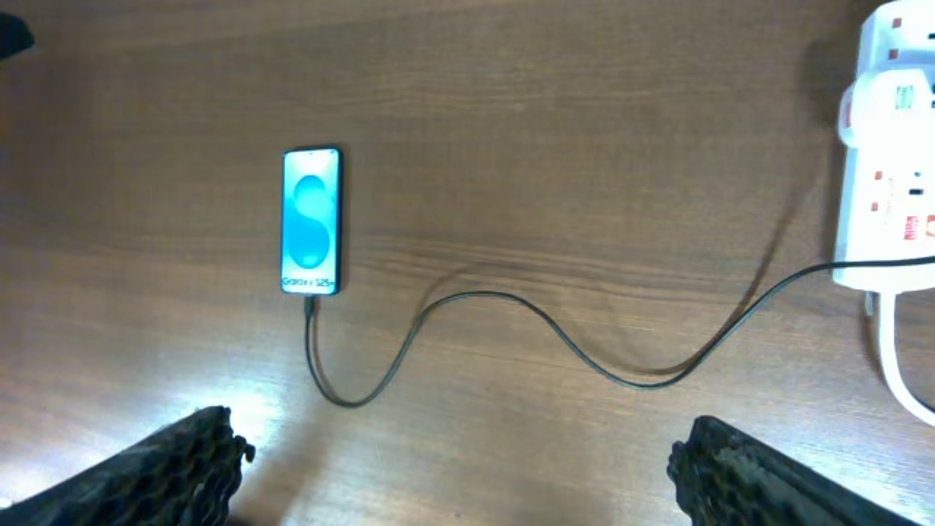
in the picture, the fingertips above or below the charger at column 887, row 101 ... below
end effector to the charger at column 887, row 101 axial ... 0.258 metres
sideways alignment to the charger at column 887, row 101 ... right: 0.279 metres
